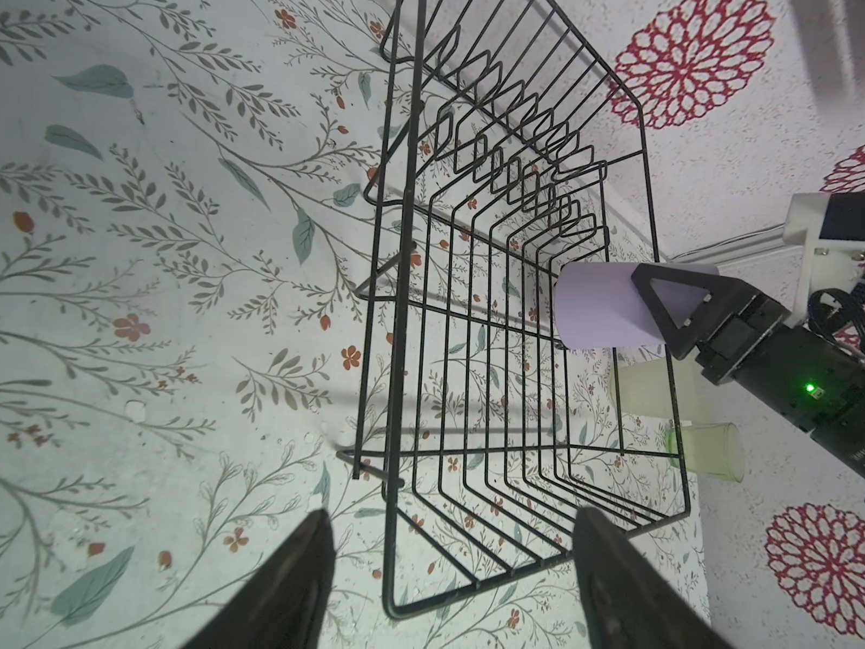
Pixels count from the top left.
If the frosted cup at pixel [603, 316] must end up exactly halfway across the photo, which way does it travel, left or right?
a: right
b: left
b
Sideways bump of the frosted cup at pixel [603, 316] with the gripper: trailing edge is left or right, camera view?
a: left
b: right
a
